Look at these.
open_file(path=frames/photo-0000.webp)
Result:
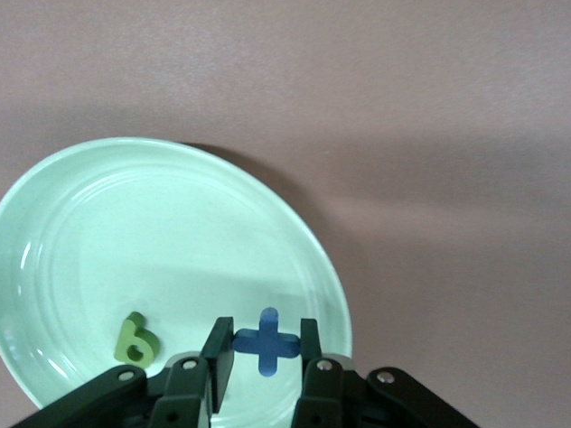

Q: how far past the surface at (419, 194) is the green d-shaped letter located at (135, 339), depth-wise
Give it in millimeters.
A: 32 mm.
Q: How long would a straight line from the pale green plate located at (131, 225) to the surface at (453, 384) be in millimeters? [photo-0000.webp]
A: 200 mm.
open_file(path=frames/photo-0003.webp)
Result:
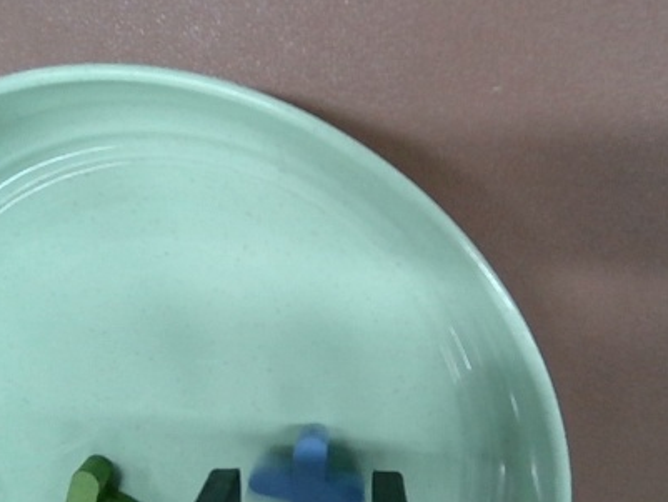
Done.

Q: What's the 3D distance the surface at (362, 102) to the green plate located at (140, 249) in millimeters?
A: 66 mm.
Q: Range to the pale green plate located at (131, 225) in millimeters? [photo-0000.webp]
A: 190 mm.
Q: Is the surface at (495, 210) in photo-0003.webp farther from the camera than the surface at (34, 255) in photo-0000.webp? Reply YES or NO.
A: NO.
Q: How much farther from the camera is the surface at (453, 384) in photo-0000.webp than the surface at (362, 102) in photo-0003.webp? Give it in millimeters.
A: 43 mm.
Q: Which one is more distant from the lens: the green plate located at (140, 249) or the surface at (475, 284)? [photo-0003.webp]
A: The green plate located at (140, 249).
